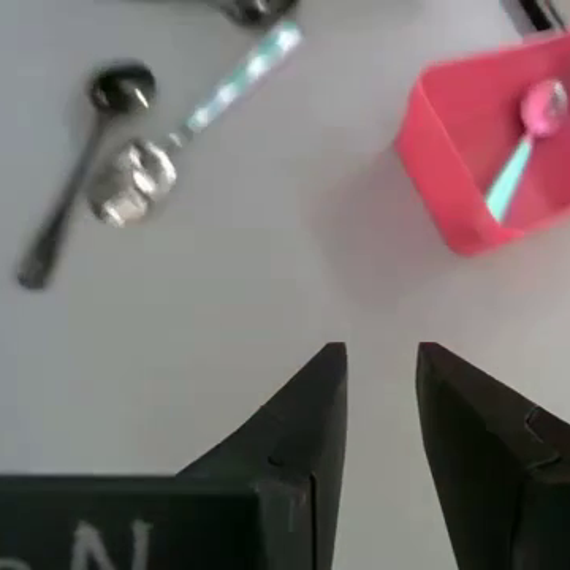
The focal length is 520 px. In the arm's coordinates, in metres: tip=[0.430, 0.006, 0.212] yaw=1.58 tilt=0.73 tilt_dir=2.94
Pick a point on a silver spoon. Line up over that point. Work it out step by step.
Silver spoon: at (133, 182)
Where the gripper would land: (294, 432)
Error right in the image ≈ -0.110 m
Error up in the image ≈ 0.148 m
Image right, in the arm's axes = (cos(yaw), sin(yaw)) = (cos(1.58), sin(1.58)) = (-0.009, 1.000)
Image up, in the arm's axes = (-sin(yaw), cos(yaw)) = (-1.000, -0.009)
Move = error right × image right + error up × image up = -0.110 × (-0.009, 1.000) + 0.148 × (-1.000, -0.009) = (-0.147, -0.111) m
Goal = tip + move = (0.430, 0.006) + (-0.147, -0.111) = (0.283, -0.105) m
Distance to move = √((-0.147)² + (-0.111)²) = 0.184 m
Lined up already (within 0.02 m)? 0.184 ≥ 0.02, so no
